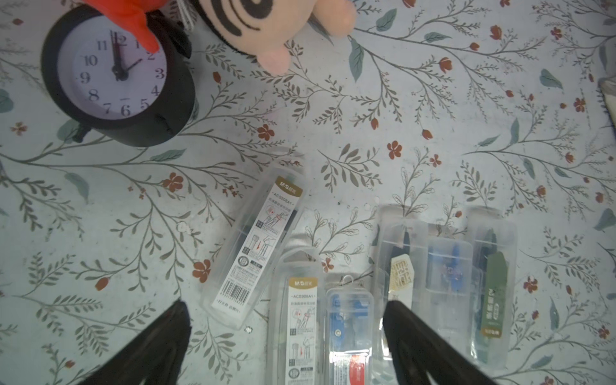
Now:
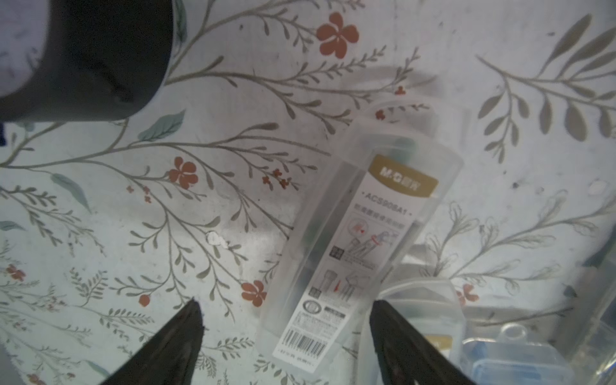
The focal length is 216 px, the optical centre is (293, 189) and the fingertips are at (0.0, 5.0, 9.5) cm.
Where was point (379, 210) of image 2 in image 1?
[279, 201]
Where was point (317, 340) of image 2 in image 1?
[244, 288]
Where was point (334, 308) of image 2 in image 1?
[256, 261]
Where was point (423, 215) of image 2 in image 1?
[298, 206]
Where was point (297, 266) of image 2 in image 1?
[237, 234]
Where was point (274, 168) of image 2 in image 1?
[230, 185]
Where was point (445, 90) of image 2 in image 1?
[307, 160]
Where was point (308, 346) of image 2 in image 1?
[238, 294]
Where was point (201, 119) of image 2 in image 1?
[194, 154]
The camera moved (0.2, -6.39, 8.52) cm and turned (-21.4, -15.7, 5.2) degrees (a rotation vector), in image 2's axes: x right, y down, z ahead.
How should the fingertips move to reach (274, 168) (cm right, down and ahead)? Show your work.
In image 1: (230, 185)
Lens distortion: small
Without the rotation = (230, 185) rotated by (21.4, 15.7, -5.2) degrees = (285, 105)
Parallax in y = 105 - 168 = -63 px
Pixels from centre = 105 - 189 = -84 px
Depth = (focal length × move down - pixels from centre × move ahead) / parallax = (216 × (-6.39) - (-84) × 8.52) / (-63) = (-1380.24 - (-715.68)) / (-63) = -664.56 / (-63) = 10.5 cm
Right of the camera = (x - centre x) × depth / focal length = (274 - 293) × 10.5 / 216 = -0.9 cm
Down from the camera = (y - centre y) × depth / focal length = (168 - 189) × 10.5 / 216 = -1.0 cm
Offset = (right, down, depth) - fingertips = (-0.9, -1.0, 10.5) - (0.0, 5.0, 9.5) = (-0.9, -6.0, 1.0) cm
Between the fingers? no
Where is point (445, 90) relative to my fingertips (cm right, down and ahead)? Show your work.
In image 1: (307, 160)
Lens distortion: small
Without the rotation = (307, 160) rotated by (21.4, 15.7, -5.2) degrees = (369, 59)
Parallax in x = 369 - 445 = -76 px
Pixels from centre = 369 - 293 = 76 px
Depth = (focal length × move right - pixels from centre × move ahead) / parallax = (216 × 0.2 - 76 × 8.52) / (-76) = (43.2 - 647.52) / (-76) = -604.32 / (-76) = 8.0 cm
Right of the camera ≈ 5.6 cm
Down from the camera ≈ -3.4 cm
Offset = (right, down, depth) - fingertips = (5.6, -3.4, 8.0) - (0.0, 5.0, 9.5) = (5.6, -8.4, -1.5) cm
Between the fingers? no
